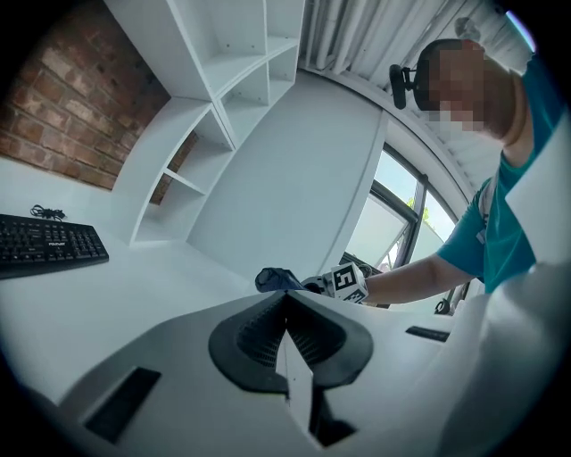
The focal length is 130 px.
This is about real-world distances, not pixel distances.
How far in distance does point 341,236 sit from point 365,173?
0.573 m

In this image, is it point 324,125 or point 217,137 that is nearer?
point 217,137

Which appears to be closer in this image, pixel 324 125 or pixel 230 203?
pixel 230 203

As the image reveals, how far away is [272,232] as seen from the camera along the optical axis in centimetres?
88.6

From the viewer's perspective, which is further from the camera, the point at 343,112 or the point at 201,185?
the point at 343,112

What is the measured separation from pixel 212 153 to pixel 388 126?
185.3 centimetres

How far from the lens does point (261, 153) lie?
907 mm

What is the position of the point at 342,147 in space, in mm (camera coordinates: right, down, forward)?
(464, -658, 963)

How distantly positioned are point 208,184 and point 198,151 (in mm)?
206

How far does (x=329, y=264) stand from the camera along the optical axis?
908 mm

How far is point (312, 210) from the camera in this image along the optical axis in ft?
3.002

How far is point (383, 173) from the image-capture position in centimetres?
139.7

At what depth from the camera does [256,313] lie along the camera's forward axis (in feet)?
0.219

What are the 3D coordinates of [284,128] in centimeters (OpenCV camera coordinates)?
(-1.2, -79.8, 93.3)

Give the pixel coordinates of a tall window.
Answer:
(393, 232)

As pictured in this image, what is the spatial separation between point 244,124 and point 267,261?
2.672 feet

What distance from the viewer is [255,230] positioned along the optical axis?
2.883 ft

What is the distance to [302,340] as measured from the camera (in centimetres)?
7.6
